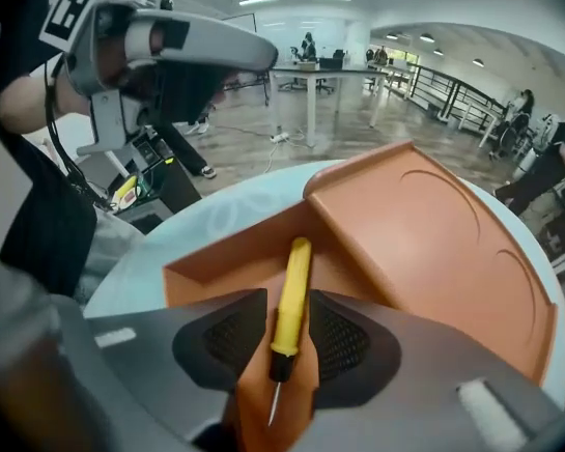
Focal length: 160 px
Estimate the distance from the camera to the spot at pixel (301, 76).
Around 0.98 meters
What depth would a depth sensor at the camera report for the spot at pixel (246, 173)?
Around 1.41 meters
How much extra depth does the spot at pixel (396, 128) have over the spot at pixel (197, 165)?
Around 0.27 meters
depth from camera for the spot at pixel (405, 118)
Around 1.89 meters
How much is the distance from the spot at pixel (396, 128) to the spot at pixel (301, 76)?
Around 1.67 meters
Is the spot at pixel (295, 120) or the spot at pixel (199, 172) the nearer one?
The spot at pixel (199, 172)
From the spot at pixel (246, 173), how far is the spot at pixel (405, 118)?
Around 2.84 meters
